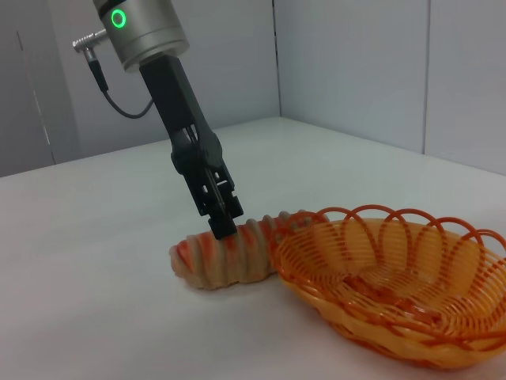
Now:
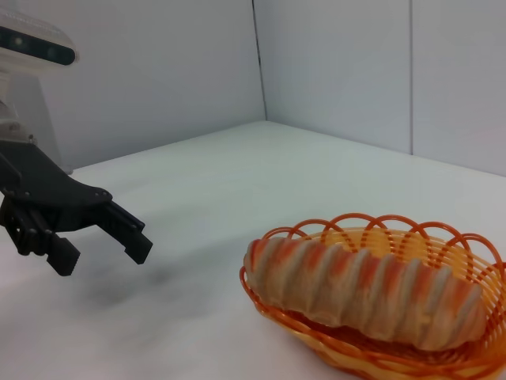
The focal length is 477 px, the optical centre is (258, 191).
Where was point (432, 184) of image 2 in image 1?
[444, 183]
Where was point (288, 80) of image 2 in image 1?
[304, 77]
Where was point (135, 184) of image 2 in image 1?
[155, 173]
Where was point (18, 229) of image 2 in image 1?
moved
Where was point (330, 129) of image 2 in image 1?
[344, 127]
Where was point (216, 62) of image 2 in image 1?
[234, 58]
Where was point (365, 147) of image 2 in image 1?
[378, 146]
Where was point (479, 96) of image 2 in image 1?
[492, 101]
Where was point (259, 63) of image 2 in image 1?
[276, 60]
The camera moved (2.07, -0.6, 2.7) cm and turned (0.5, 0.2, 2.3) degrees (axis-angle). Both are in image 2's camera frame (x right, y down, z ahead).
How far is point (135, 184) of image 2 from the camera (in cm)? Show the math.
Same point in image 1: (155, 173)
Lens distortion: small
Without the rotation = (155, 173) rotated by (-0.5, -0.2, -2.3) degrees = (153, 181)
Shift in x = 153 - 135 = 18 px
Pixels from centre = 153 - 258 = -105 px
Depth = (focal length · move right - pixels from centre · move ahead) / shift = (477 · 2.07 - (-105) · 2.7) / 18 = (987.39 - (-283.5)) / 18 = 1270.89 / 18 = 70.6 cm
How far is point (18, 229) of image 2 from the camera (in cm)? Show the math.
Same point in image 1: it moved, so can't triangulate
Depth ≈ 33.6 cm
